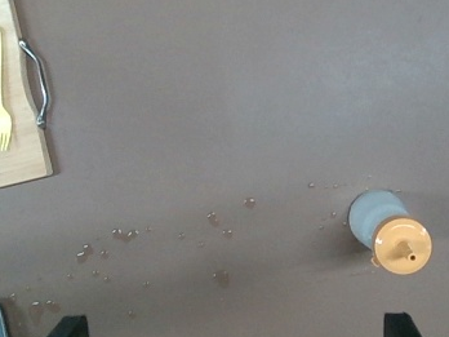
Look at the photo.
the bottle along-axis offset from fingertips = 12.3 inches
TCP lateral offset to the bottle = right 4.7 inches
